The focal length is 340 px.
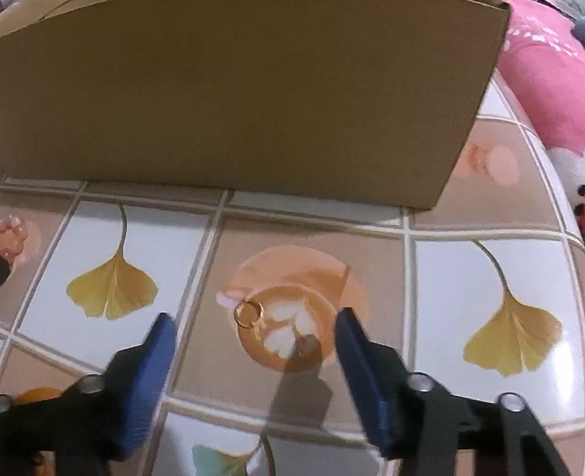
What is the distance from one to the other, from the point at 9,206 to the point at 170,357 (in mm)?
188

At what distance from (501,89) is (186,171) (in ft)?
0.848

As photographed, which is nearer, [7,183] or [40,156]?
[40,156]

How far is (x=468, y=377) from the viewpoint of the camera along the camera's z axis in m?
0.119

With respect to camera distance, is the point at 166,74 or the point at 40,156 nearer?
the point at 166,74

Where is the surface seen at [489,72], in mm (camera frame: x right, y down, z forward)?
(75, -60, 99)

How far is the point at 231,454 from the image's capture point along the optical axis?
0.111 metres

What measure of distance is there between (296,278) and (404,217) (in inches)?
2.63

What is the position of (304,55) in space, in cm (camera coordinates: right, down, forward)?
(0.6, -6.3, 10.6)

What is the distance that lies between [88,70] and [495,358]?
0.698 ft

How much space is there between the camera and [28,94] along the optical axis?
0.400ft

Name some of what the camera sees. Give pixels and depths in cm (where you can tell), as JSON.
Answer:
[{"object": "bracelet", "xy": [9, 241]}, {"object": "small gold ring", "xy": [248, 314]}, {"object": "cardboard box", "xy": [229, 92], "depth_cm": 12.3}]

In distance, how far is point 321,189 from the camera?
0.559 feet

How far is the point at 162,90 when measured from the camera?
0.404ft

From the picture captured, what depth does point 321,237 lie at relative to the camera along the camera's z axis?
0.544ft

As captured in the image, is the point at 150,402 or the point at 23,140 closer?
the point at 150,402

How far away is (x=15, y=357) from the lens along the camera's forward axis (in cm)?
12.3

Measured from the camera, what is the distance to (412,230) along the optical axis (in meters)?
0.167
